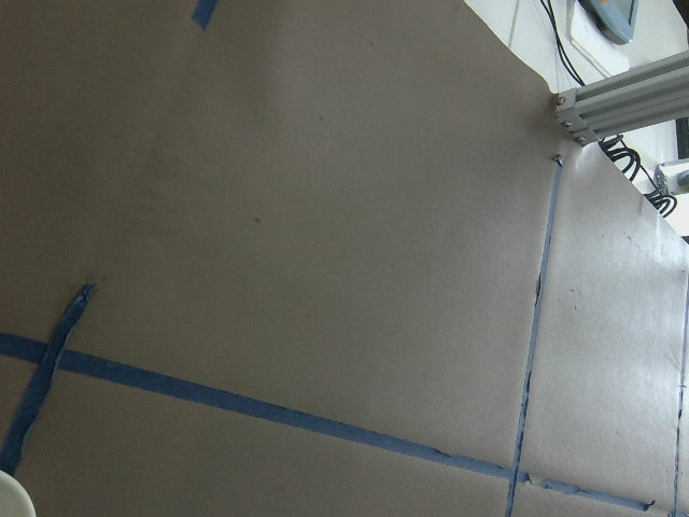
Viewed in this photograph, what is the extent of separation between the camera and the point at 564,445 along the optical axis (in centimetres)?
51.9

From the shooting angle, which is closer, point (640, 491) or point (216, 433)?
point (216, 433)

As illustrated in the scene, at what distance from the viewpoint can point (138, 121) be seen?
275 mm

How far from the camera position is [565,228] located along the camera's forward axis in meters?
0.554

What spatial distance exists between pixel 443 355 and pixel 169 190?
252 millimetres

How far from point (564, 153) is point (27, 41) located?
0.515m

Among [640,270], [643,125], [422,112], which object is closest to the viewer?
[422,112]

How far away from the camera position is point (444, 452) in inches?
15.97

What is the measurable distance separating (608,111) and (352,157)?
32.2 cm

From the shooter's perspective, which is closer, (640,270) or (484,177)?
(484,177)

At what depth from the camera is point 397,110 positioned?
0.403 metres

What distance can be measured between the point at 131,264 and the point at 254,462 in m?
0.138

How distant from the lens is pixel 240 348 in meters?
0.303

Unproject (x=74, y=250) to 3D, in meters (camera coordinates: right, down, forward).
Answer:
(-0.135, -0.005, 0.251)

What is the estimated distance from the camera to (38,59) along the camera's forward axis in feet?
0.810

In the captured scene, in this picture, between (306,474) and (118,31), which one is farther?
(306,474)

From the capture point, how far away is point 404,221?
1.305 feet

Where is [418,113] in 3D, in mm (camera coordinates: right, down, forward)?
(61, -123, 418)

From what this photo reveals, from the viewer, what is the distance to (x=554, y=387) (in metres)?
0.516

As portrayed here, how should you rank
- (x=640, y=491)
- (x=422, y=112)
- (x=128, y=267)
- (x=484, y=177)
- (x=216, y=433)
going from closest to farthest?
(x=128, y=267)
(x=216, y=433)
(x=422, y=112)
(x=484, y=177)
(x=640, y=491)

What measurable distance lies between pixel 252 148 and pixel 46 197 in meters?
0.121

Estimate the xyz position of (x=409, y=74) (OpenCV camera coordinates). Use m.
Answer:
(0.054, -0.155, 0.415)

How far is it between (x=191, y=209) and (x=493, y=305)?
0.961 ft
